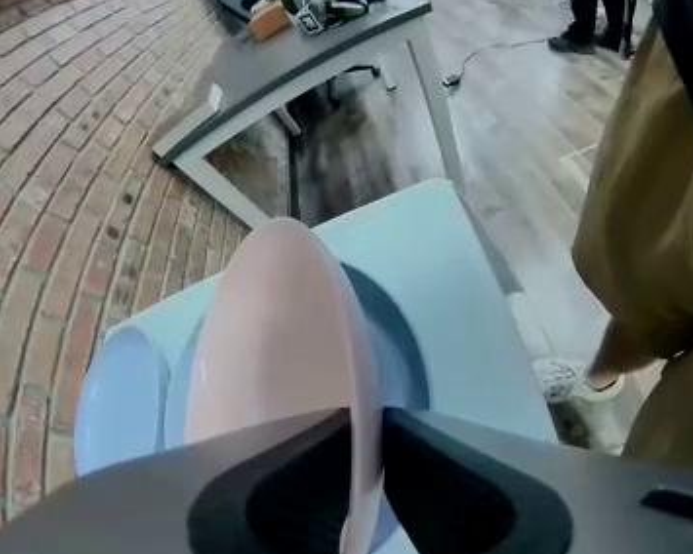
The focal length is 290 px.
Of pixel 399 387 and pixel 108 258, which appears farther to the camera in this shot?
pixel 108 258

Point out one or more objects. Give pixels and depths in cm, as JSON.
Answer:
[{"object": "blue plate", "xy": [403, 346], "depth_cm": 19.8}]

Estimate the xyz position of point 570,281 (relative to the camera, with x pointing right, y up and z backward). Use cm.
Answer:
(71.6, -1.9, -80.3)

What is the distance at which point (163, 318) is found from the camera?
0.380 meters

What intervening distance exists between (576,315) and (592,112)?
99.9 cm

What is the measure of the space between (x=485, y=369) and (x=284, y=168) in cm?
162.4

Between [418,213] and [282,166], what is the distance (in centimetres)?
150.7

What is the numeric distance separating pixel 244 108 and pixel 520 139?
44.68 inches

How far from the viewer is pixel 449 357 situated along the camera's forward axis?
19.5 cm

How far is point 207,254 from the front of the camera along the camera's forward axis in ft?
2.733

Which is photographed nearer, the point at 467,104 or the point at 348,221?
the point at 348,221

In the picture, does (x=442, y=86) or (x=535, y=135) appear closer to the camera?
(x=442, y=86)

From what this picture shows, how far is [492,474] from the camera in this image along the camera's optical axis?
61 mm

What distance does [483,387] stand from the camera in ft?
0.581

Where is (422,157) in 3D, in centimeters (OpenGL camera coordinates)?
(36.3, 58.2, -134.0)

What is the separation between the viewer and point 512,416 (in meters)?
0.161

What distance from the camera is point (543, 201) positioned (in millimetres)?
954

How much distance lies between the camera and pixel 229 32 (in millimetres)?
1505
